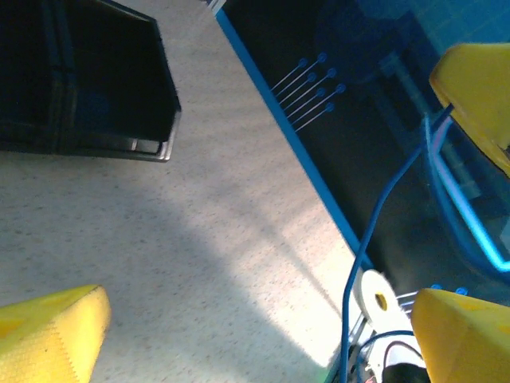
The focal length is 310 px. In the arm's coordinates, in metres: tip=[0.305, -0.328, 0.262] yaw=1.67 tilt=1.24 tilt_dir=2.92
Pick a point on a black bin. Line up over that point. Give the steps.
Black bin: pixel (121, 113)
Spot straight below the gripper: (47, 373)
Offset right in the image: about -0.023 m, ignoring height (the point only appears right of the landing spot because of the viewpoint)
Offset up in the image: about 0.283 m
Image right, in the arm's axes = (cos(yaw), sin(yaw)) = (cos(1.67), sin(1.67)) = (-0.099, 0.995)
Image up, in the arm's axes = (-sin(yaw), cos(yaw)) = (-0.995, -0.099)
Move = offset right * image right + offset up * image up = -0.023 * (-0.099, 0.995) + 0.283 * (-0.995, -0.099) = (-0.279, -0.051) m
Target = tip + move = (0.305, -0.328) + (-0.279, -0.051) = (0.026, -0.379) m
Length of the move = sqrt((-0.279)^2 + (-0.051)^2) = 0.284 m
Already lined up (within 0.02 m)? 0.284 >= 0.02, so no
